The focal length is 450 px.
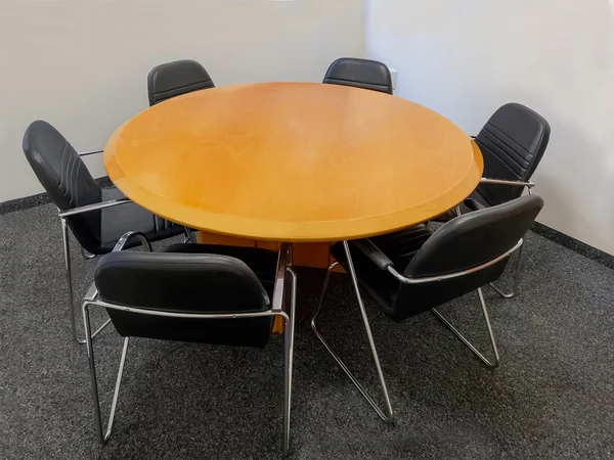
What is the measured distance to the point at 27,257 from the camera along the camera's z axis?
2.35 meters

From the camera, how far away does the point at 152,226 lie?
5.91 ft

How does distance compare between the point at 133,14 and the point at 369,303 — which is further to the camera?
the point at 133,14

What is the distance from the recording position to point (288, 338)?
1.31m

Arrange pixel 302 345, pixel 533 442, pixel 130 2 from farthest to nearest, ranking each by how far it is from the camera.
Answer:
pixel 130 2
pixel 302 345
pixel 533 442

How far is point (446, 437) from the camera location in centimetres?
152

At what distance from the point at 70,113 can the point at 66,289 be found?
1149 mm

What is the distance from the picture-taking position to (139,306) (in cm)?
117

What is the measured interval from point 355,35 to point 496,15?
4.13ft

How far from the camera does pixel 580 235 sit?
241cm

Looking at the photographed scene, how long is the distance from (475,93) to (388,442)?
2.12m

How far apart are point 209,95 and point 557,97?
176cm

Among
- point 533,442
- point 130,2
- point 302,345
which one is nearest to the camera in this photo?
point 533,442

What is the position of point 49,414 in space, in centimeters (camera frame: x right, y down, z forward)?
(-90, 65, 157)

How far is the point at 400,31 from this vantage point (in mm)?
3188

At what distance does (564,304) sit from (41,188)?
2.99 m

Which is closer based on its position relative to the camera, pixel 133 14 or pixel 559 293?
pixel 559 293

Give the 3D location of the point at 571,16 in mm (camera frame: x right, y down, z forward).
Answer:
(1257, -1014, 2133)

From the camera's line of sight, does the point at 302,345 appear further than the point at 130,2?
No

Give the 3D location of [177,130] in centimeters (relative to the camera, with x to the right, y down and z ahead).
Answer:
(-52, -40, 180)

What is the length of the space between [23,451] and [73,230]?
0.74 meters

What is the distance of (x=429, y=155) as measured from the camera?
1642 millimetres

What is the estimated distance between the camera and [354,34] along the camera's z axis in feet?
11.4
